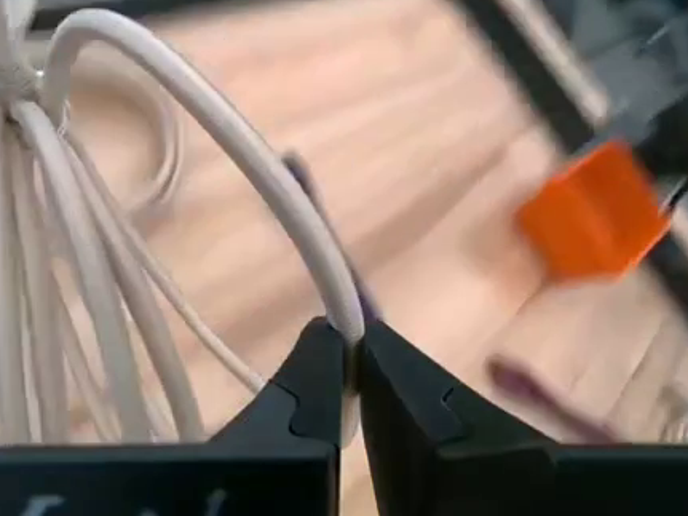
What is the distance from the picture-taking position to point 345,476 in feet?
1.168

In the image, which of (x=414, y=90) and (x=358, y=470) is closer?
(x=358, y=470)

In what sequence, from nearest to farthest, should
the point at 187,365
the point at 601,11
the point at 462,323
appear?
the point at 187,365
the point at 462,323
the point at 601,11

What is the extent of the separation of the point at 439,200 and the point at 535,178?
0.174m

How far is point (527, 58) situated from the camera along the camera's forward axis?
2.330 ft

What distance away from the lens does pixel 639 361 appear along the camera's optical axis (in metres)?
0.593

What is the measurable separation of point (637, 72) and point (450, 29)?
3.063 meters

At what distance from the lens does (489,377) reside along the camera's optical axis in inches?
18.26

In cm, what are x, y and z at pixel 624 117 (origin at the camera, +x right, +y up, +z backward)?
(37.3, 18.8, -71.4)

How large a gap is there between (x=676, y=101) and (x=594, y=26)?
2.962m

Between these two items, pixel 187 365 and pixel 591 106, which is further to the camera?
pixel 591 106

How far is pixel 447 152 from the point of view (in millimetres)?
558

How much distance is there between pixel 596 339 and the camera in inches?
22.33

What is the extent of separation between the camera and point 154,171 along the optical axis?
1.205 feet

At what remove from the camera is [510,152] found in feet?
2.035

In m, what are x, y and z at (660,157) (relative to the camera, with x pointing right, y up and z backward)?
(0.357, 0.114, -0.611)

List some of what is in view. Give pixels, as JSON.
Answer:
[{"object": "cream cable coil", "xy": [29, 267]}]

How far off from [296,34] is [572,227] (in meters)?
0.328
